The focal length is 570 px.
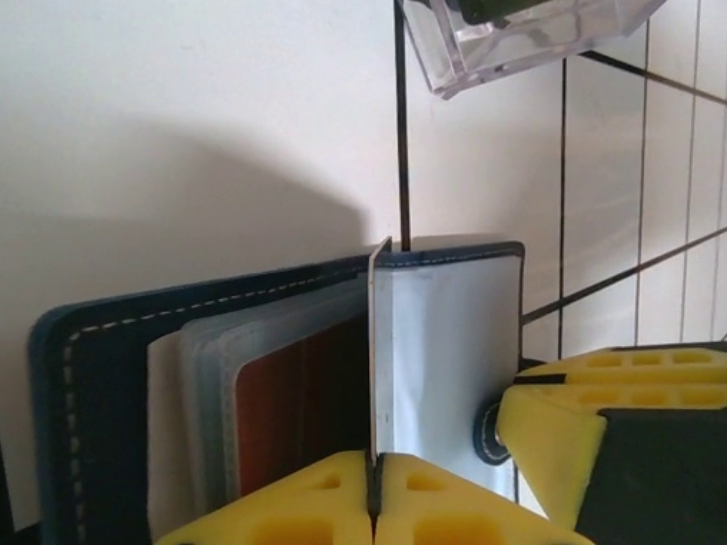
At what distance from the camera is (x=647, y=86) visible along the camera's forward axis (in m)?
0.288

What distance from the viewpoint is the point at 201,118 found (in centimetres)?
10.4

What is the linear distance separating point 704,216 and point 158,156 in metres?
0.419

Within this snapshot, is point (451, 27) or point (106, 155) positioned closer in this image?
point (106, 155)

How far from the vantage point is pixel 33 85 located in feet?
0.273

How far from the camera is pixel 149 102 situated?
9.6 centimetres

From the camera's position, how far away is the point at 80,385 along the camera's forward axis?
0.270 feet

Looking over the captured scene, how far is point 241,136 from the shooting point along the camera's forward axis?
11.0 centimetres

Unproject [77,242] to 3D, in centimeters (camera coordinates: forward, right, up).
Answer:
(9.0, -4.5, 0.5)

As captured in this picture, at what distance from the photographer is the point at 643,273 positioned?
1.010 ft

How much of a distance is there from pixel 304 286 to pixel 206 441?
0.038m

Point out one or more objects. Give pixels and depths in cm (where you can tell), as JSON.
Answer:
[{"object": "red card", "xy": [291, 409], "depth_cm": 10.6}, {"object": "clear slotted rack", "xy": [541, 3]}, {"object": "thin card", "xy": [379, 361]}]

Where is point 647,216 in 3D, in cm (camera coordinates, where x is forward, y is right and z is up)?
(30.6, 15.5, 3.0)

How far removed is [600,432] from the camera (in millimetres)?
135

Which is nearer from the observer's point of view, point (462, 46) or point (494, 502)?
point (494, 502)

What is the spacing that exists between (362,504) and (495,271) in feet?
0.372

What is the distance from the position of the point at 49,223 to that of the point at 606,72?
9.29 inches

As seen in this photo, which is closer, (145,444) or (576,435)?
(145,444)
